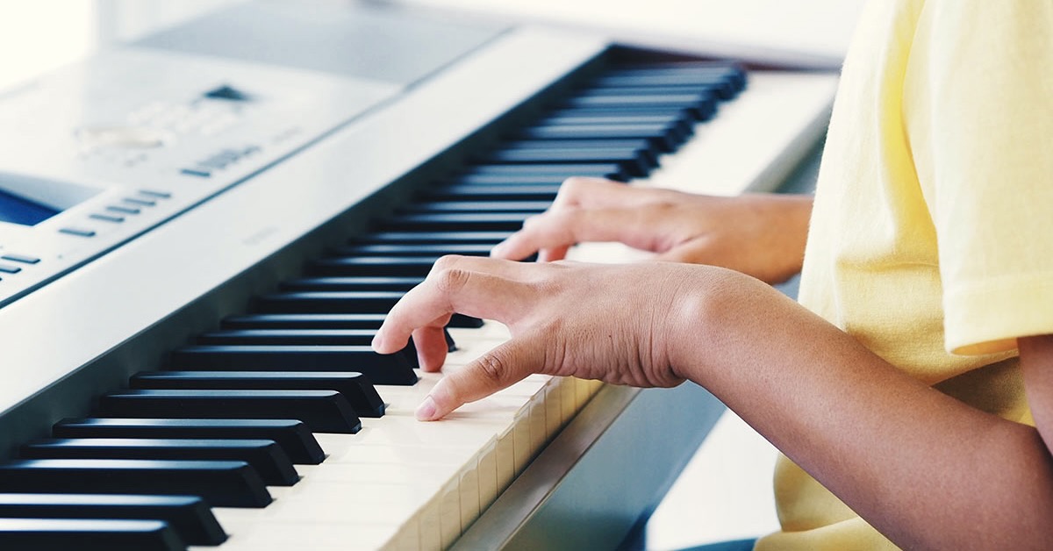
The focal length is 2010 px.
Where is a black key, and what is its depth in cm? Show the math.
Location: (173, 449)
Endpoints: (25, 445), (290, 461)
Apparent size = sqrt((290 - 25)**2 + (461 - 445)**2) = 265 px
Physical size ~ 8.5 cm
Distance from the camera = focal length * physical size / apparent size = 2010 * 8.5 / 265 = 64.5 cm
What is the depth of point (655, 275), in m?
0.686
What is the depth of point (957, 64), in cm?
59.7
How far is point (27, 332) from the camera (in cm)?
70.2
